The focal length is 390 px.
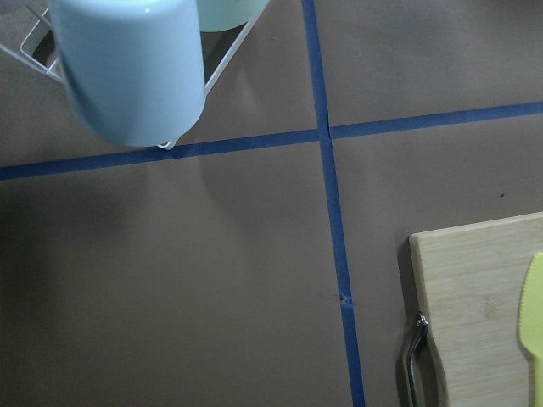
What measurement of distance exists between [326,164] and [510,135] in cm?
15.2

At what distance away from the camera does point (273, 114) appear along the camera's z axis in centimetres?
31.3

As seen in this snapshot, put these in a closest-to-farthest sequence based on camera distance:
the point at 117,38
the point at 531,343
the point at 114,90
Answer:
1. the point at 117,38
2. the point at 114,90
3. the point at 531,343

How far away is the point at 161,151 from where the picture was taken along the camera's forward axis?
0.311m

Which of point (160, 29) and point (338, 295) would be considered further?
point (338, 295)

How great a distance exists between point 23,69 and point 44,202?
106 millimetres

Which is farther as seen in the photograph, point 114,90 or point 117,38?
point 114,90

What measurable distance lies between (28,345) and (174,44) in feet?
0.879

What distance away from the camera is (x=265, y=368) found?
1.030ft

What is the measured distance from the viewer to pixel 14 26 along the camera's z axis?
1.007 ft

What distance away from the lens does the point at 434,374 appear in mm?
317

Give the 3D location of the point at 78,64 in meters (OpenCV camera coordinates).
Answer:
(-0.086, -0.063, 0.176)

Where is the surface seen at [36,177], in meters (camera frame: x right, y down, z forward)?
(-0.183, -0.022, 0.308)

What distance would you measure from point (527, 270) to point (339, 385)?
17.2 centimetres

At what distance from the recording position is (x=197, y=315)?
0.312m

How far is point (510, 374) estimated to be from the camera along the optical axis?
1.008 feet

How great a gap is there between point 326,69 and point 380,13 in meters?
0.062

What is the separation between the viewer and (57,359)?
1.011 feet

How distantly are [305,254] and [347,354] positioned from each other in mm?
87

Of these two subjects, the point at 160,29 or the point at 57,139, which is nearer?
the point at 160,29

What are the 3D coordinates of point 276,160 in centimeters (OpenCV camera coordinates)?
(0.3, -3.6, 31.3)

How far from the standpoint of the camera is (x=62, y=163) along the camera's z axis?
1.010 feet

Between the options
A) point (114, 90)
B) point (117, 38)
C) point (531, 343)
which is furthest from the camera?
point (531, 343)
